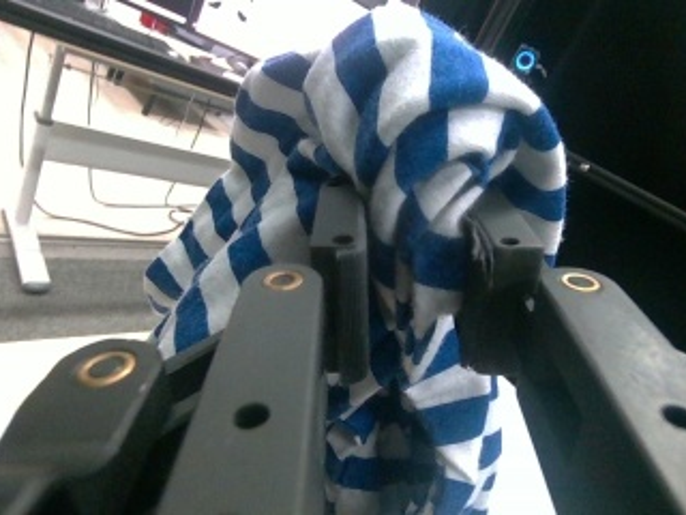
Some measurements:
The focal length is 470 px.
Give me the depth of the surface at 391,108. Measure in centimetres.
8.9
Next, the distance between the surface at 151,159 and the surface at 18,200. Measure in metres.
0.476
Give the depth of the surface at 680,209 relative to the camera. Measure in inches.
47.3
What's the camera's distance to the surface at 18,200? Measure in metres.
1.592
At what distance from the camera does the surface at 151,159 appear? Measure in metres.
1.896
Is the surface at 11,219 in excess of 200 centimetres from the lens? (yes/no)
no
